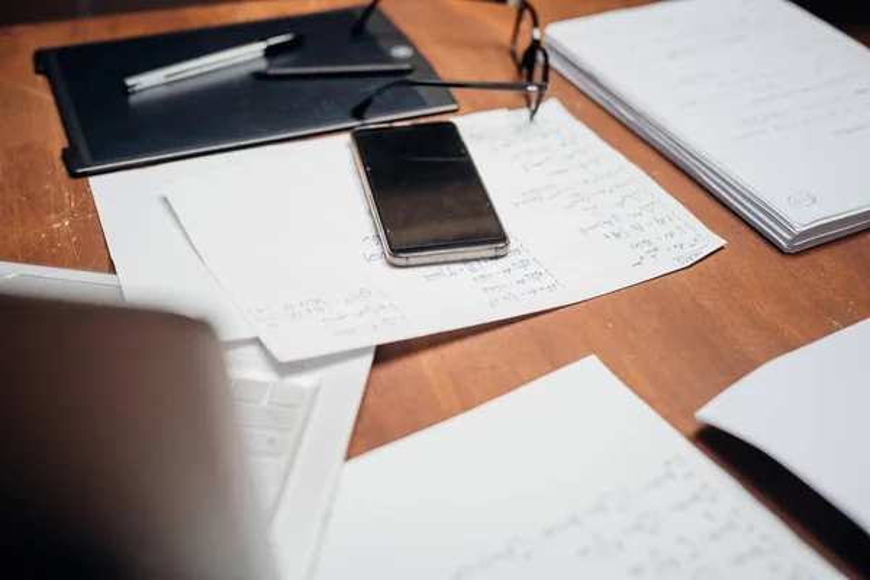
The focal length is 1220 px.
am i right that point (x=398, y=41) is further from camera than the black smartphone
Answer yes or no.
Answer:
Yes
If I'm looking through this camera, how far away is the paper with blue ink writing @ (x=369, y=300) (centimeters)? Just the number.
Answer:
62.5
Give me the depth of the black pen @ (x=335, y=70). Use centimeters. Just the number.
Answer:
77.6
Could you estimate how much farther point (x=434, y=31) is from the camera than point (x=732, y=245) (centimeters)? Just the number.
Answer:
15.8
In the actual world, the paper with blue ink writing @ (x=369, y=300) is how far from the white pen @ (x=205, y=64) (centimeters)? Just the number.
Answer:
23.4
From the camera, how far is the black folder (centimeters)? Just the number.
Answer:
75.5
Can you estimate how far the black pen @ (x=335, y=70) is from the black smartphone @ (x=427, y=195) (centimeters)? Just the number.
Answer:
14.9
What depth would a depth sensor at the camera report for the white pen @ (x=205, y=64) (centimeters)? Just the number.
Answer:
76.7
